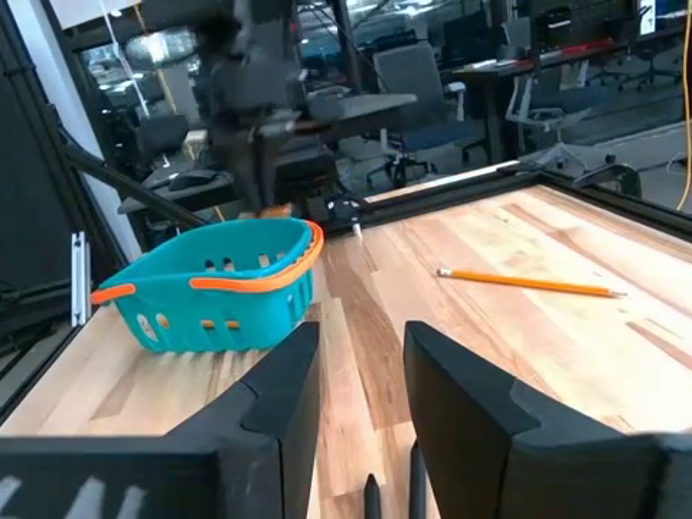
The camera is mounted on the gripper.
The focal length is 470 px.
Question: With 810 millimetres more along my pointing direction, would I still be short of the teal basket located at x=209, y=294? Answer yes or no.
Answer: no

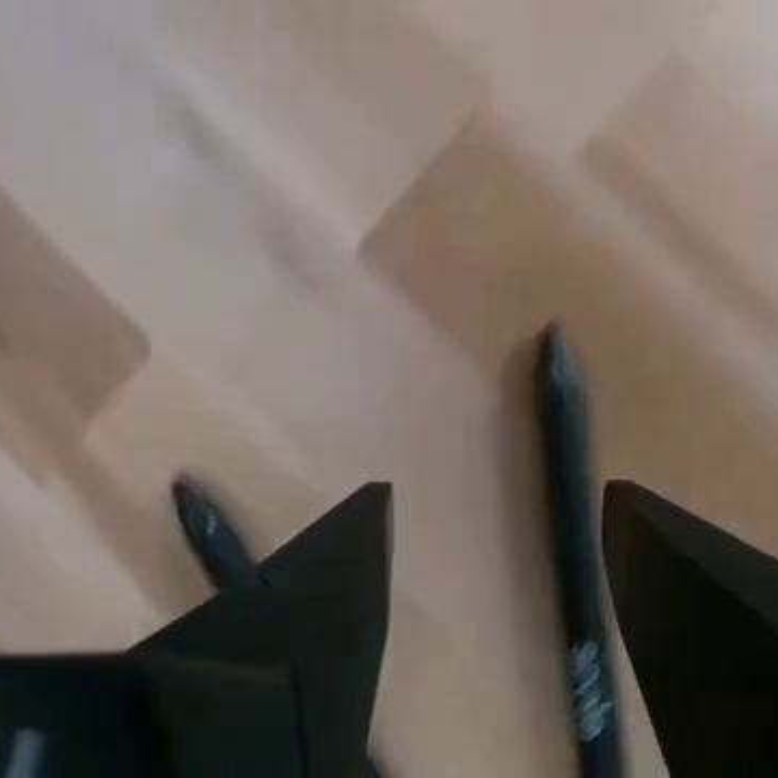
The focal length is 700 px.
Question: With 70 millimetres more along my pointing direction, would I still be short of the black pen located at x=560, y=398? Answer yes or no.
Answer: no

